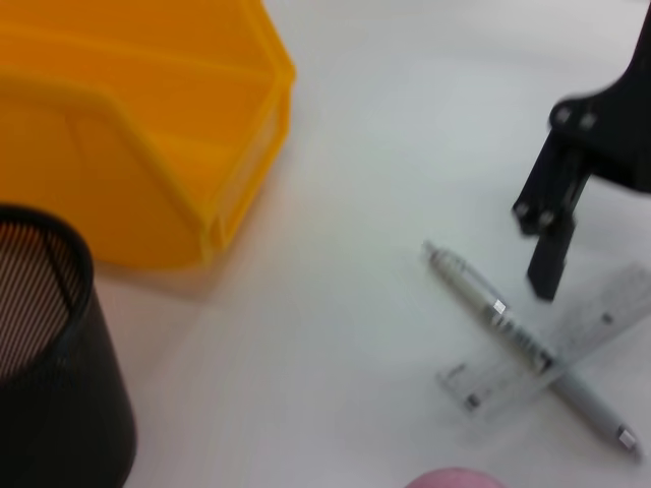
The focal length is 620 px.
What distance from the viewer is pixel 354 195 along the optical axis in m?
0.389

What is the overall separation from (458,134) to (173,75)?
19.7 centimetres

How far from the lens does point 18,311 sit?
0.824 ft

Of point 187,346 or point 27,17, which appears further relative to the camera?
point 27,17

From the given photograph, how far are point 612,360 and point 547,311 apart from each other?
3.8 cm

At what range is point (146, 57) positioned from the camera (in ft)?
1.238

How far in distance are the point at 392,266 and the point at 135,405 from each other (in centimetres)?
15.3

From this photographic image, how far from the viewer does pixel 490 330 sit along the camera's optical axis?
31.8 cm

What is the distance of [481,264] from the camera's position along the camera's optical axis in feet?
1.160

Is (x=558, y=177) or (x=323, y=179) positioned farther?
(x=323, y=179)

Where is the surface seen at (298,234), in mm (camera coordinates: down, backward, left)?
(-7, -364, 12)

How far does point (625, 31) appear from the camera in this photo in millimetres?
551

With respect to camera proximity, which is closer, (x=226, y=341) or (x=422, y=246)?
(x=226, y=341)

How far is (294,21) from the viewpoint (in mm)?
539

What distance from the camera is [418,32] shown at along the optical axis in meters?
0.534

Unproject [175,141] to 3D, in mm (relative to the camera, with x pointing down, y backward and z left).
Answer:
(-69, -410, 94)

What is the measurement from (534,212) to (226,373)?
0.518ft

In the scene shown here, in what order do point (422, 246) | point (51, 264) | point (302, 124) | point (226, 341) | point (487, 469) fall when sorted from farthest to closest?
point (302, 124)
point (422, 246)
point (226, 341)
point (487, 469)
point (51, 264)

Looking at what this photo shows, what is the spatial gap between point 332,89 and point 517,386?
27.4 cm

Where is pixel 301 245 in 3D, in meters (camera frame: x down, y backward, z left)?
(-0.001, -0.358, 0.010)

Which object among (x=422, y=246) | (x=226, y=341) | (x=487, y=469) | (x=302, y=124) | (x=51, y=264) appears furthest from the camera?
(x=302, y=124)

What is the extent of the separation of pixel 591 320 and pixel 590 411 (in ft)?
0.179

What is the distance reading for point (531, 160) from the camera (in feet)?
1.383
